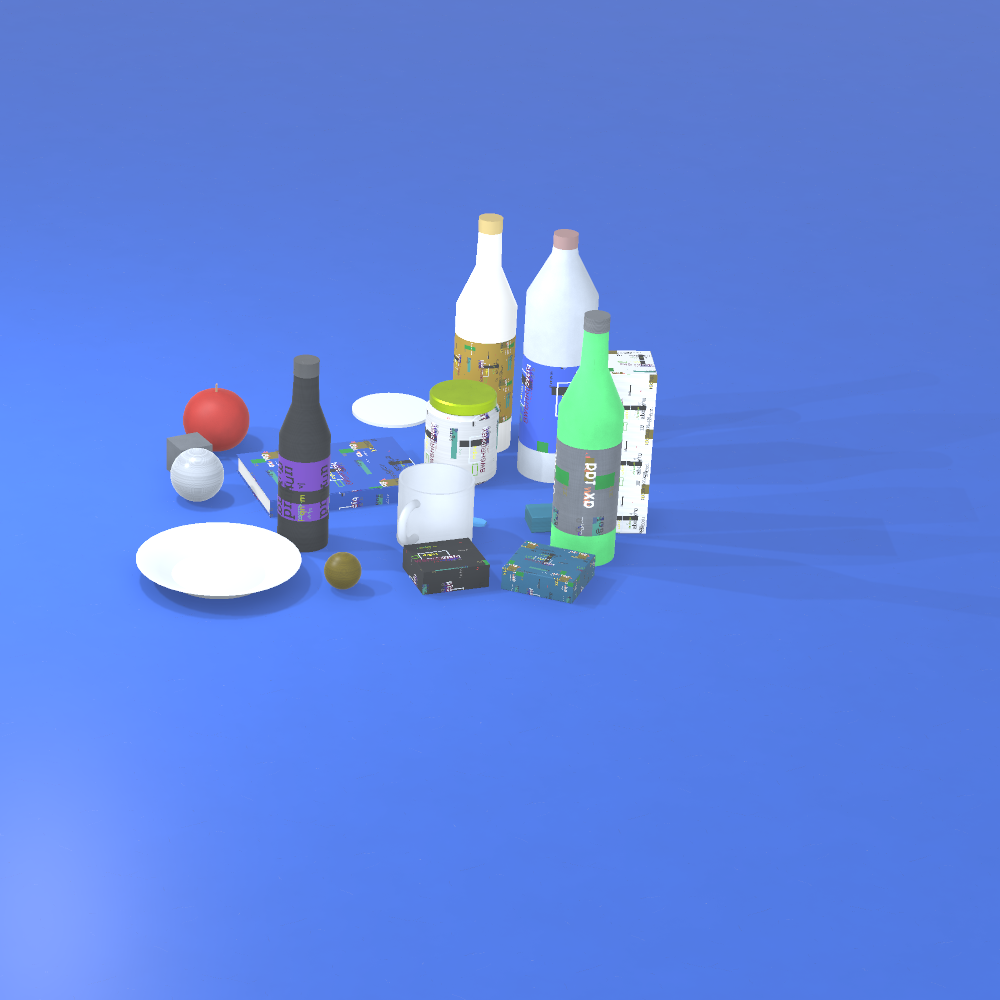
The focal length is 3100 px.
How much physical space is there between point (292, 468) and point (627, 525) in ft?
1.36

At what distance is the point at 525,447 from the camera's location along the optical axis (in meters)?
3.81

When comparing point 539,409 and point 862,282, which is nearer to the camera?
point 539,409

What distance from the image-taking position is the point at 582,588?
11.642 ft

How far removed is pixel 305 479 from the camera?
3.56m

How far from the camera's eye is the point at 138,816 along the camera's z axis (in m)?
3.06

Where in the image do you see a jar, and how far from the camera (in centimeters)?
(463, 427), 374.9 centimeters

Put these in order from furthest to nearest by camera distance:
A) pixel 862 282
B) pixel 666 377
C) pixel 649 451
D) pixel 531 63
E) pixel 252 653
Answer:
1. pixel 531 63
2. pixel 862 282
3. pixel 666 377
4. pixel 649 451
5. pixel 252 653

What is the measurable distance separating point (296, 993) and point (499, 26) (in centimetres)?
306.3

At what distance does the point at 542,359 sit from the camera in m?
3.75

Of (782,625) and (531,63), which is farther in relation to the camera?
(531,63)

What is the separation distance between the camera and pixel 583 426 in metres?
3.53

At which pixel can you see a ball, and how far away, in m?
(197,474), 3.678 m

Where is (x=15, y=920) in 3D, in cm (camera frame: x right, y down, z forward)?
(-45.1, 39.1, 288.1)

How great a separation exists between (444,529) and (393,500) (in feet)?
0.50

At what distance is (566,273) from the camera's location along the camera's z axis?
146.25 inches

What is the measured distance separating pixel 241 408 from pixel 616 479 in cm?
52.3

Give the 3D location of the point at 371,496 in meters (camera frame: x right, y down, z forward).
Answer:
(-0.155, -0.004, 3.724)

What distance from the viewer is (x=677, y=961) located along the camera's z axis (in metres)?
2.87
